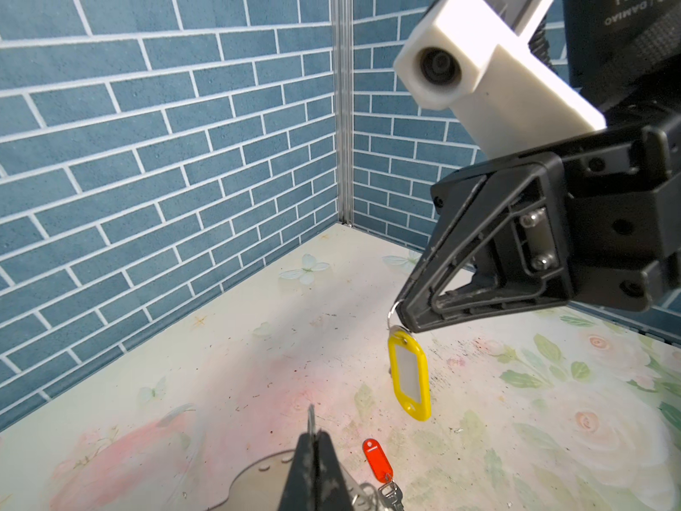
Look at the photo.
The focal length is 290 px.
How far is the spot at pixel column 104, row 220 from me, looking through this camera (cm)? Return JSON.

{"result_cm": 41.8}

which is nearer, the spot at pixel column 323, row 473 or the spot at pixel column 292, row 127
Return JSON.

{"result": "spot at pixel column 323, row 473"}

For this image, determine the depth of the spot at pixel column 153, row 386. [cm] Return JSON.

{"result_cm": 42.1}

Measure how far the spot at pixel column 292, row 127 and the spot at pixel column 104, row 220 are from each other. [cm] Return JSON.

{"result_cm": 41.1}

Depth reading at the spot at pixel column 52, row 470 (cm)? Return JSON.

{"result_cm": 32.0}

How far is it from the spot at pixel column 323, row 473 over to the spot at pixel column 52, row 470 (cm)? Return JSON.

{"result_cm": 50.1}

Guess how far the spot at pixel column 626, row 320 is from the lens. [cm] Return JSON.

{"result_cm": 56.7}

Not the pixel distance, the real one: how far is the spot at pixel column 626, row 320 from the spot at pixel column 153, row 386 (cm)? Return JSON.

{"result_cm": 83.2}

